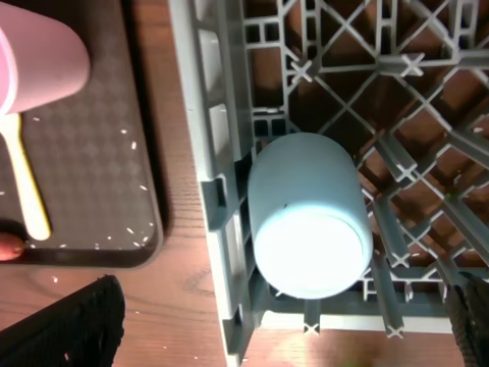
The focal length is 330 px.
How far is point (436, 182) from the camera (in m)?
0.26
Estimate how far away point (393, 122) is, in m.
0.24
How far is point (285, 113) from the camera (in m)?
0.25
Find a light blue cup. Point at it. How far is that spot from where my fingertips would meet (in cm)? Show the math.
Where the fingertips would meet: at (278, 303), depth ≈ 9.5 cm
Light blue cup: at (307, 220), depth ≈ 14.9 cm
Forward = object depth - fingertip depth = 14.9 - 9.5 = 5.4 cm
Right of the fingertips ≈ 1.3 cm
Down from the fingertips ≈ -1.7 cm
Total distance = sqrt(forward^2 + right^2 + down^2) = sqrt(5.4^2 + 1.3^2 + (-1.7)^2) = 5.8 cm
